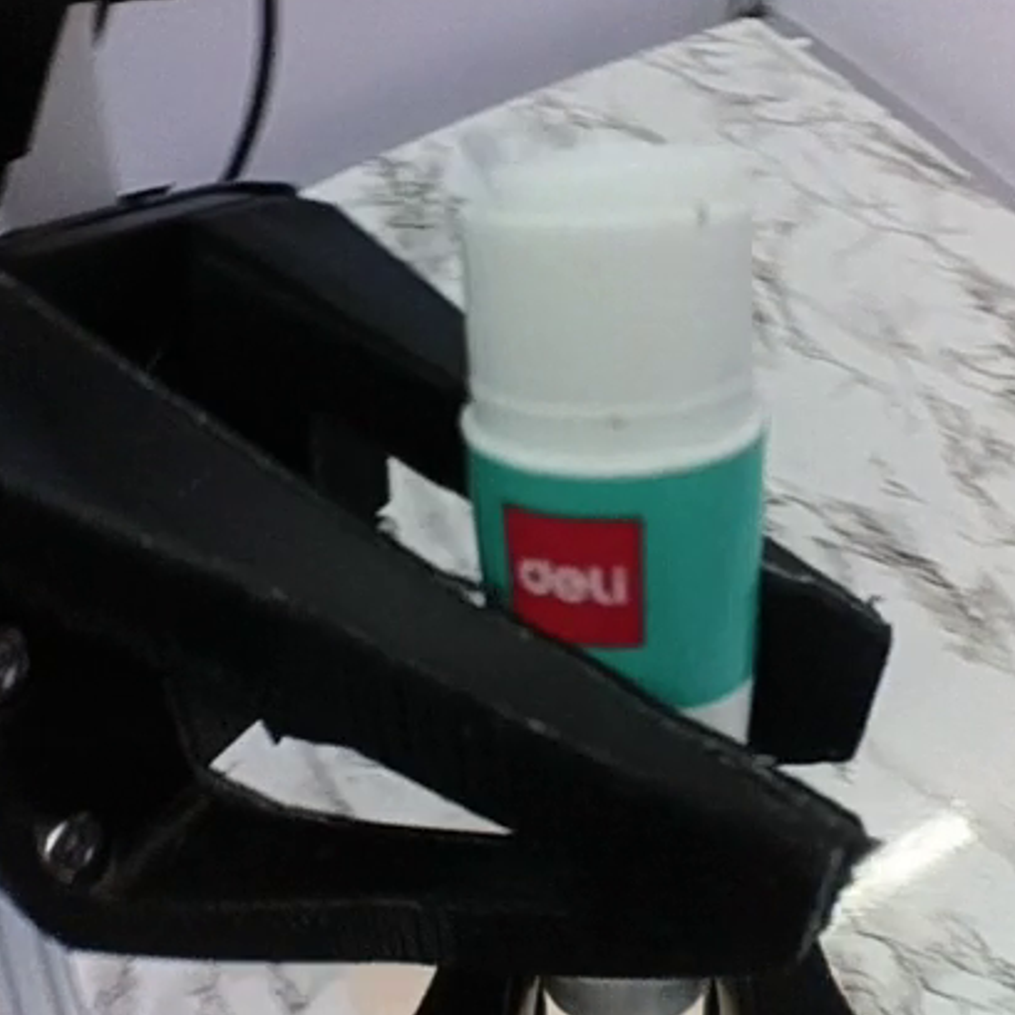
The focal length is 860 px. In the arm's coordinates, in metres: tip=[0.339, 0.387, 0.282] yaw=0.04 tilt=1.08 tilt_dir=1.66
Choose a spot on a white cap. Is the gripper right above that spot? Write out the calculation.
White cap: at (604, 251)
Going straight down, the gripper lands at: (601, 867)
Error right in the picture ≈ 0.007 m
Error up in the picture ≈ 0.025 m
Picture right, in the arm's axes = (cos(yaw), sin(yaw)) = (cos(0.04), sin(0.04)) = (0.999, 0.040)
Picture up, in the arm's axes = (-sin(yaw), cos(yaw)) = (-0.040, 0.999)
Move = error right × picture right + error up × picture up = 0.007 × (0.999, 0.040) + 0.025 × (-0.040, 0.999) = (0.006, 0.025) m
New position = tip + move = (0.339, 0.387) + (0.006, 0.025) = (0.345, 0.412) m
Length of the move = √(0.006² + 0.025²) = 0.026 m
Lined up (within 0.02 m)? 0.026 ≥ 0.02, so no
